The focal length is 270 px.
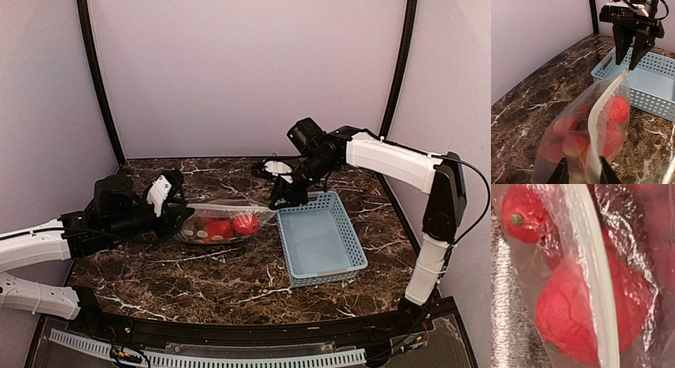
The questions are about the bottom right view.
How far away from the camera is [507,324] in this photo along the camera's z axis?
27.7 centimetres

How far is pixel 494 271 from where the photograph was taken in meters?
0.298

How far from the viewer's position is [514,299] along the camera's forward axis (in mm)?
284

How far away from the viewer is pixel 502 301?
286 millimetres

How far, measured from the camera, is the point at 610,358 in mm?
97

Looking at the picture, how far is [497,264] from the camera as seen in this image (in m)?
0.300

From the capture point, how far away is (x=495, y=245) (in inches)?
12.16

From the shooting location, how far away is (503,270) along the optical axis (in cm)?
29.7

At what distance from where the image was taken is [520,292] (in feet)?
0.938
